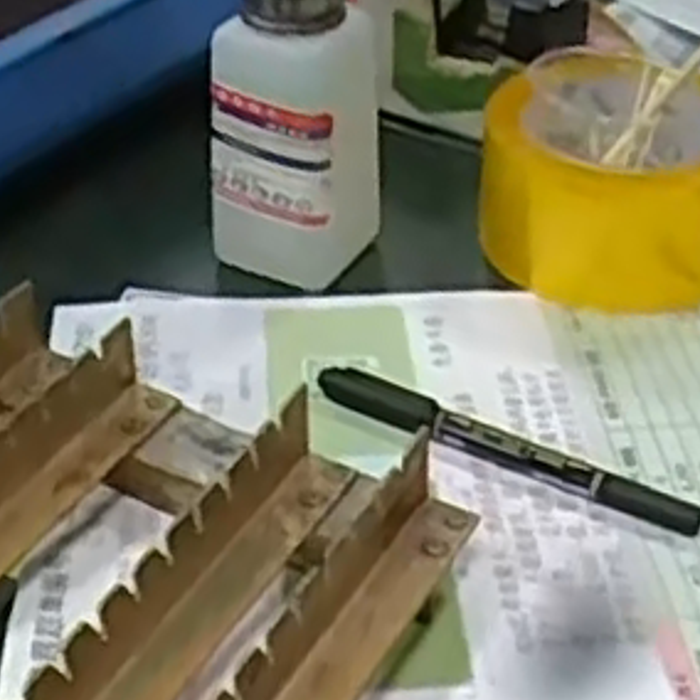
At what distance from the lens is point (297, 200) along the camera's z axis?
1.725 feet

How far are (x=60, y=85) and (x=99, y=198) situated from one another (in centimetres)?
4.7

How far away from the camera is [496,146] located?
543mm

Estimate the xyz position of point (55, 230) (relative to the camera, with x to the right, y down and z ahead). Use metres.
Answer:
(-0.116, -0.047, 0.552)

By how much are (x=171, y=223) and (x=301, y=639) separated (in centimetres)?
24.4

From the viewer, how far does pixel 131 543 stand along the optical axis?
447 millimetres

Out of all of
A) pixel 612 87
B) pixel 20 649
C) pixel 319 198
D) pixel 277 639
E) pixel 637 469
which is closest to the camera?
pixel 277 639

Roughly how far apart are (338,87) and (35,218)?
13.1 centimetres

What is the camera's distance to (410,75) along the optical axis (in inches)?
24.60

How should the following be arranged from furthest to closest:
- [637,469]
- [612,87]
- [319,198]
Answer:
1. [612,87]
2. [319,198]
3. [637,469]

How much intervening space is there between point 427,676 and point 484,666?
17 mm

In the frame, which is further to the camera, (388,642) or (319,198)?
(319,198)

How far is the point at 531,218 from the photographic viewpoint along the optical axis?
557mm

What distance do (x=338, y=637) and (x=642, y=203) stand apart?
221 mm

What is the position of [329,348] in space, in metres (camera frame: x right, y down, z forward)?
(-0.008, -0.001, 0.522)

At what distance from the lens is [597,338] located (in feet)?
1.712

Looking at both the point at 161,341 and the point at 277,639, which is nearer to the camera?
the point at 277,639

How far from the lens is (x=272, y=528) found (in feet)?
1.388

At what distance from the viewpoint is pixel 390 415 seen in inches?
19.25

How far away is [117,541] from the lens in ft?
1.465

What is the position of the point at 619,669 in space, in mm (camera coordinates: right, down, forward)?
(77, 91, 409)

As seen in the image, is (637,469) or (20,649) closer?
(20,649)

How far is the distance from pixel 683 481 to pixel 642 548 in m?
0.035
